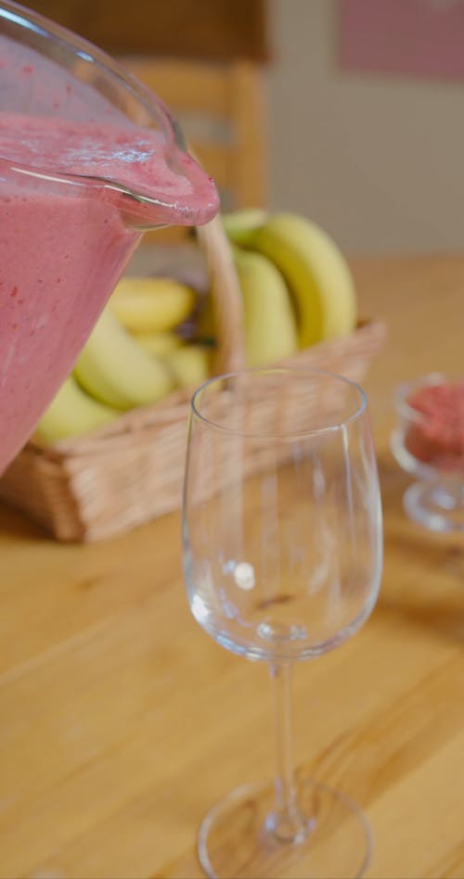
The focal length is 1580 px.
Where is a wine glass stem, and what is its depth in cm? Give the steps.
Pixel: (286, 771)
Edge pixels: (282, 662), (288, 840)
Apparent size = √((288 − 282)² + (840 − 662)²) = 178 px
True size ≈ 6.9 cm
Depth = focal length × true size ÷ apparent size = 1580 × 6.9 ÷ 178 = 61.2 cm
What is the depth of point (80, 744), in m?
0.651
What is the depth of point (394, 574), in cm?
73.1
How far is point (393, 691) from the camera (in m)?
0.669
